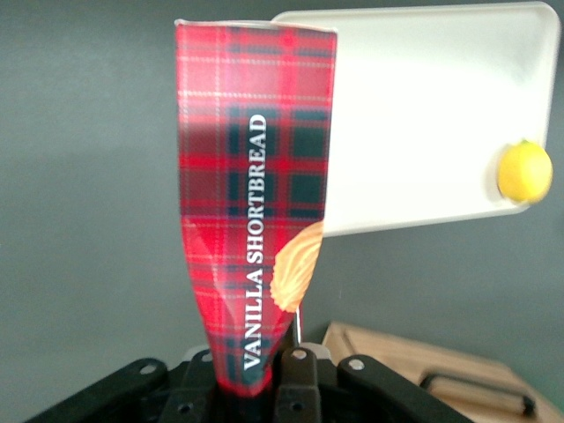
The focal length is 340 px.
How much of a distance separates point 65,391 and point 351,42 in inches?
22.92

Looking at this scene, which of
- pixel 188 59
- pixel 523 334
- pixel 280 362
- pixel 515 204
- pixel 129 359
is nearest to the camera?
pixel 188 59

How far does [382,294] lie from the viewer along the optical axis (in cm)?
49.7

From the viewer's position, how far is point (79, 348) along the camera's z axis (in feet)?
1.46

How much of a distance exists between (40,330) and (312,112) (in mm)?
503

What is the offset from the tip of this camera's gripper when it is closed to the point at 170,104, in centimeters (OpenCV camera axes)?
(-11.8, -18.0, 22.4)

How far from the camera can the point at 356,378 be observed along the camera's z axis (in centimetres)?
10.2

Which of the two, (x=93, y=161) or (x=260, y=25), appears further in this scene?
(x=93, y=161)

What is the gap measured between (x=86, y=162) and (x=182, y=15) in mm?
196

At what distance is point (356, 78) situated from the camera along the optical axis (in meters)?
0.41

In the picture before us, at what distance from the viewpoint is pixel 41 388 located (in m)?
0.45

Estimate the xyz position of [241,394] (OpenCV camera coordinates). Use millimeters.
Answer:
(-12, 51, 96)

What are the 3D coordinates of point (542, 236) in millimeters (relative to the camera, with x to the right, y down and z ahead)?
(394, 31, 518)

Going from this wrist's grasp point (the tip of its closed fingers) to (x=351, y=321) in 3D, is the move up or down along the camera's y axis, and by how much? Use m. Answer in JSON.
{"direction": "down", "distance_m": 0.102}

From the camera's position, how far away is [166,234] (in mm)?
425

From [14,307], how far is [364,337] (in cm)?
46.0

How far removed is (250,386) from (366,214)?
1.255ft

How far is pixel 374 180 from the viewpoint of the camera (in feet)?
1.47

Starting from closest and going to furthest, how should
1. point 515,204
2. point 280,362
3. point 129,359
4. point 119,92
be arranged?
point 280,362 < point 119,92 < point 129,359 < point 515,204

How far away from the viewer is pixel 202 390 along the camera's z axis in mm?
91

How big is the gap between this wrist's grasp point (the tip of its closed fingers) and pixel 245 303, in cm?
8.0

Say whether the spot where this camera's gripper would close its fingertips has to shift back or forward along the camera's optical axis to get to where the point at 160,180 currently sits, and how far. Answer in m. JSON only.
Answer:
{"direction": "forward", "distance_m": 0.244}

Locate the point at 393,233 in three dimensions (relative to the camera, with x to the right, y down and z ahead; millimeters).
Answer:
(151, 23, 473)

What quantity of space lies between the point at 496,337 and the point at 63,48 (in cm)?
71.8

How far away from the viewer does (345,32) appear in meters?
0.40

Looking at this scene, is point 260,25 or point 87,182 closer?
point 260,25

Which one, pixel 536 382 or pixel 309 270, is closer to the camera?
pixel 309 270
